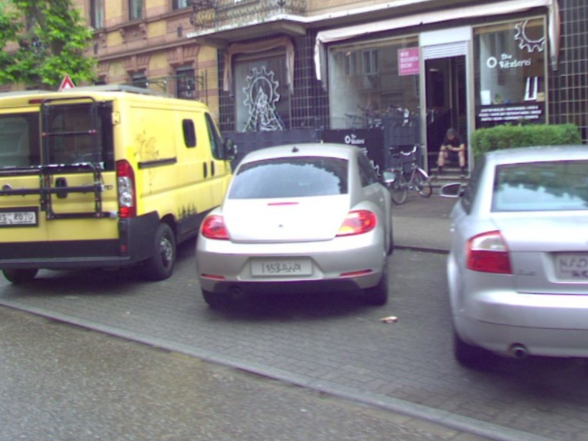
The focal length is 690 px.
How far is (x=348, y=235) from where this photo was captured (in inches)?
242

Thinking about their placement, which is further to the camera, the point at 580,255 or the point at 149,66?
the point at 149,66

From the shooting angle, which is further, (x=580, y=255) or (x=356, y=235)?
(x=356, y=235)

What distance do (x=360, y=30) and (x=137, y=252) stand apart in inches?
414

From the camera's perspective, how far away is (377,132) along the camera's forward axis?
1424 centimetres

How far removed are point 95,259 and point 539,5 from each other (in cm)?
1019

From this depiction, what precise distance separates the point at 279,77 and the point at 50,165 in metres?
14.7

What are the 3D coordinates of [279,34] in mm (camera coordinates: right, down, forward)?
(-370, -4601, 17241)

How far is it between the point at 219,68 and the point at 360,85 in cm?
428

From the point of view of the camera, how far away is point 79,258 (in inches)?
291

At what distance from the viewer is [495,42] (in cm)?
1503

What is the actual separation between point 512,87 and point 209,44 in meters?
8.25

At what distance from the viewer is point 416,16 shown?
15.2 m

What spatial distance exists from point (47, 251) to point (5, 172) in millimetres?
928

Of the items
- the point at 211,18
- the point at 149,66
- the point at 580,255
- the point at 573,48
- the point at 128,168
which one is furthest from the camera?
the point at 149,66

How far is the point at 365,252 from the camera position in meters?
5.97

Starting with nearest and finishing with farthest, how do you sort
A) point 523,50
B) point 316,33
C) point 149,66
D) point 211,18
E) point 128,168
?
1. point 128,168
2. point 523,50
3. point 316,33
4. point 211,18
5. point 149,66

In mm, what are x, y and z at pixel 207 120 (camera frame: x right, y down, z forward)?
(-1282, -1449, 10218)

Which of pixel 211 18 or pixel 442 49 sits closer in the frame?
pixel 442 49

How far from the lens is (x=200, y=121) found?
9.70m

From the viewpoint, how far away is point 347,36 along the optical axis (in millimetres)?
16417

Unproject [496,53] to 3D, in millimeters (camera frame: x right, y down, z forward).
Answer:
(4505, -3607, 15112)

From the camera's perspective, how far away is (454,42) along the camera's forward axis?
1479cm
